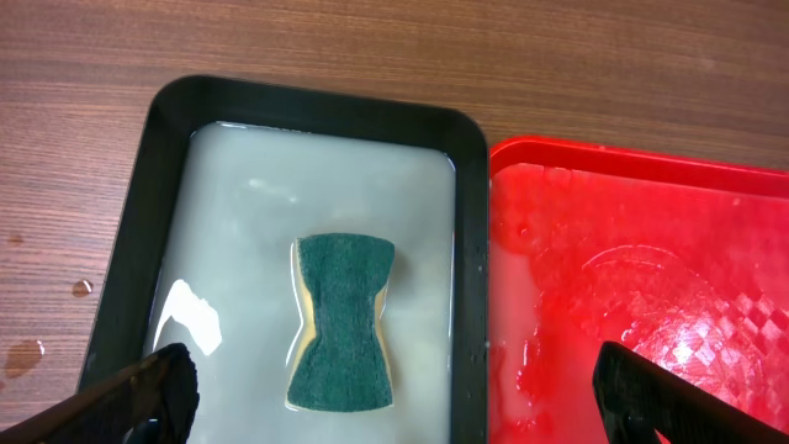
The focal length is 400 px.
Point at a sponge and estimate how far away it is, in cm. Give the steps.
Location: (340, 380)
Endpoints: (338, 411), (341, 233)
Size in pixels = √((341 - 338)² + (411 - 233)²) = 178 px
Real size ≈ 8.8 cm
Depth = focal length · real size / size in pixels = 400 · 8.8 / 178 = 19.8 cm
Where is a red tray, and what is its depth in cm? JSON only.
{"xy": [639, 239], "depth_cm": 27.5}
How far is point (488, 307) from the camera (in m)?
0.207
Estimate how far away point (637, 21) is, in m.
0.332
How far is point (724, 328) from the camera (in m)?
0.267
